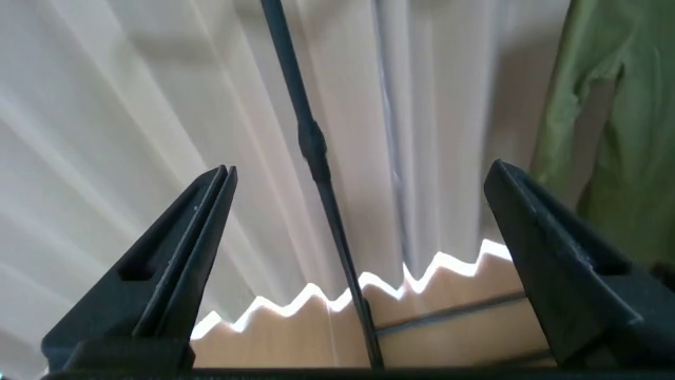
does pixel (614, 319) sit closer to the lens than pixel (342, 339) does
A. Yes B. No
A. Yes

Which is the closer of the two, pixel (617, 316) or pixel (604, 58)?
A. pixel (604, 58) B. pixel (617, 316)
B. pixel (617, 316)

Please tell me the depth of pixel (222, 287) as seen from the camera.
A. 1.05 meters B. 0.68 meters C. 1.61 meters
A. 1.05 meters

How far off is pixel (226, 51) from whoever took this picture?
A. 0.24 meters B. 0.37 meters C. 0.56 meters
C. 0.56 meters

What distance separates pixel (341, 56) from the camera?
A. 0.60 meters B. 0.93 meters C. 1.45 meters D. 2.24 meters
A. 0.60 meters

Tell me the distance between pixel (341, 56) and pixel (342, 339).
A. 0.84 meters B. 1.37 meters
A. 0.84 meters

